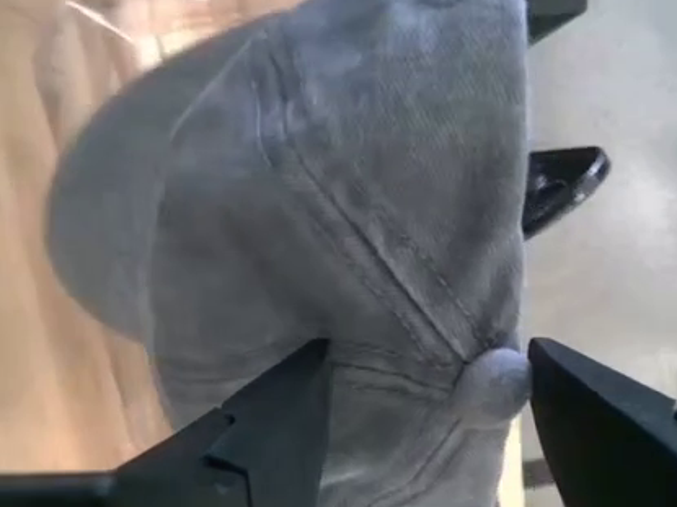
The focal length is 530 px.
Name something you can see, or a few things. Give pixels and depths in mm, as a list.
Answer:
- crown button (498,379): 94 mm

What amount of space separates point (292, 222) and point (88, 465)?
9.26 inches

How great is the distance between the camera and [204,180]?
0.11m

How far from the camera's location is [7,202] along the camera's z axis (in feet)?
0.83

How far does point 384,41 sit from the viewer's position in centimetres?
9.7

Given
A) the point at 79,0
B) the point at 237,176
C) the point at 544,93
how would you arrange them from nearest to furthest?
the point at 237,176, the point at 79,0, the point at 544,93

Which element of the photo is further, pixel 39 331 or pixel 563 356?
pixel 39 331

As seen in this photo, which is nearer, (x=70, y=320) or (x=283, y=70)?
(x=283, y=70)

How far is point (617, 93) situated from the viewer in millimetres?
1082

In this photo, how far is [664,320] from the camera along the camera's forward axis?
45.51 inches

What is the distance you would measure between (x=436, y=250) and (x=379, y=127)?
0.03 m

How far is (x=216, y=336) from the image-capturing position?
0.12 metres

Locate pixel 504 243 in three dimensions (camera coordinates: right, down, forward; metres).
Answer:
(0.031, -0.002, 0.096)

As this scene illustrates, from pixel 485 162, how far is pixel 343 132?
0.03 meters

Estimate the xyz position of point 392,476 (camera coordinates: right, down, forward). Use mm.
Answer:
(11, 47, 108)

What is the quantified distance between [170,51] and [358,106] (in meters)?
0.18

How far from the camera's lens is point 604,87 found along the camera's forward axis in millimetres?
1080

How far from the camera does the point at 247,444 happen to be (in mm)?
63
